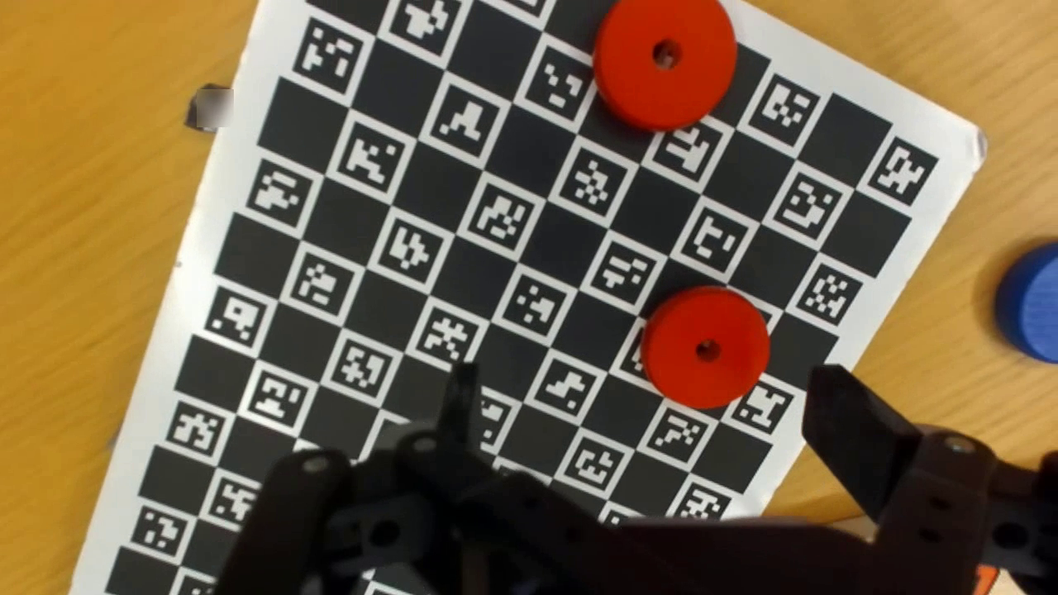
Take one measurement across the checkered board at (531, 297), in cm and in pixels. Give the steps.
Actual span ≈ 21.9 cm
Endpoints: (165, 297), (896, 297)
Span in pixels = 896 - 165 = 731 px
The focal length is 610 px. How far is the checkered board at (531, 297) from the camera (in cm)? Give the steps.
Depth = focal length · actual span / span in pixels = 610 · 21.9 / 731 = 18.3 cm
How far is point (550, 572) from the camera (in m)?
0.079
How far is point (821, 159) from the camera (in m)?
0.173
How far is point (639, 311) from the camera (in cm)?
18.4
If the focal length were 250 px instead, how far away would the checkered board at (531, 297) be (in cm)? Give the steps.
Depth = focal length · actual span / span in pixels = 250 · 21.9 / 731 = 7.5 cm
